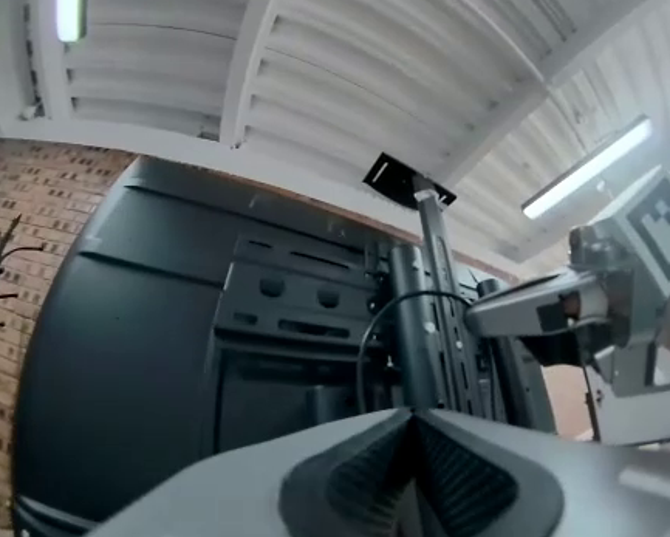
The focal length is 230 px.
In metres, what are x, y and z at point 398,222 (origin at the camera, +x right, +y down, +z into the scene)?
(0.469, -0.362, 1.734)

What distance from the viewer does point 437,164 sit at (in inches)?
65.07

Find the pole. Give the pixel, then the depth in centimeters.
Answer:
[413,336], 24.5 centimeters

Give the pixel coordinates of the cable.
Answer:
(370, 330)

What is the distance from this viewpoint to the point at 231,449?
0.690 feet

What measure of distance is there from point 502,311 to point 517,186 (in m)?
2.29

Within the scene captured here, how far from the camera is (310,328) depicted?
0.815 feet

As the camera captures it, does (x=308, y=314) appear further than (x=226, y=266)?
No

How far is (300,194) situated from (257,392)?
136.4 cm

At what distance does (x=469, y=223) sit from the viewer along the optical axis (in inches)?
84.44

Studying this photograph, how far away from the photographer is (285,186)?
146.7 centimetres

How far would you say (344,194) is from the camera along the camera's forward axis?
1670 mm

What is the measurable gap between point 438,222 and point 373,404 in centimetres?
38.4

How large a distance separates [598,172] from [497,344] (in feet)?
5.71

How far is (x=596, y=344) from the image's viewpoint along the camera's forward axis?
100 mm

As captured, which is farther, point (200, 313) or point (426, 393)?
point (200, 313)

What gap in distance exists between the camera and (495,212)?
1981 mm

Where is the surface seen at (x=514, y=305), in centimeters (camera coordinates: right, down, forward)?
(12.0, 2.3, 12.7)

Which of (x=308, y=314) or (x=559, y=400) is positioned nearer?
(x=308, y=314)
